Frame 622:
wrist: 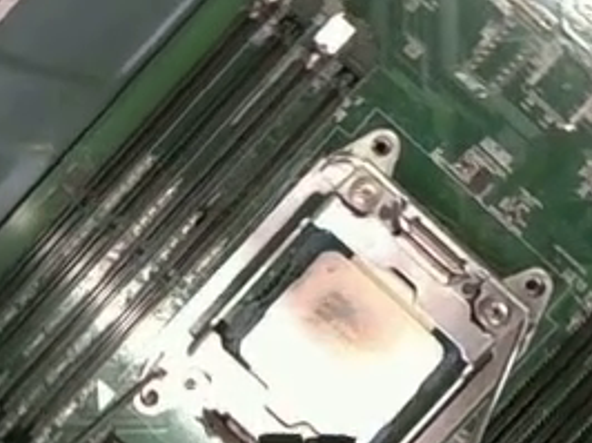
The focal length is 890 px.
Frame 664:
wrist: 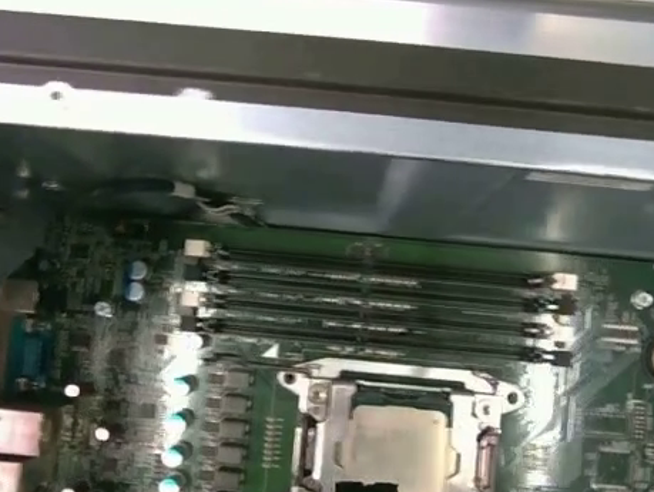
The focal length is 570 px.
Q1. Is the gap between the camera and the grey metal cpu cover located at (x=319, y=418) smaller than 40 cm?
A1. Yes.

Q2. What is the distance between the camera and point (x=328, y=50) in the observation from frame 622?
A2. 22.2 cm.

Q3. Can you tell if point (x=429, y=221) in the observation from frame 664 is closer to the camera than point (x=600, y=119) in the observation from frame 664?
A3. No.

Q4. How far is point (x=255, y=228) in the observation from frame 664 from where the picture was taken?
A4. 23.4 cm.

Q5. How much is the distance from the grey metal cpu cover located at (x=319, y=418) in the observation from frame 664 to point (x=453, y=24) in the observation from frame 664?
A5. 19.6 cm.

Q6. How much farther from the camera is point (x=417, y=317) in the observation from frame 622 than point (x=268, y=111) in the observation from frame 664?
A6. 14.3 cm.

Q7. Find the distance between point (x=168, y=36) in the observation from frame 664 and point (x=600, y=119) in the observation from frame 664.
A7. 7.2 cm.

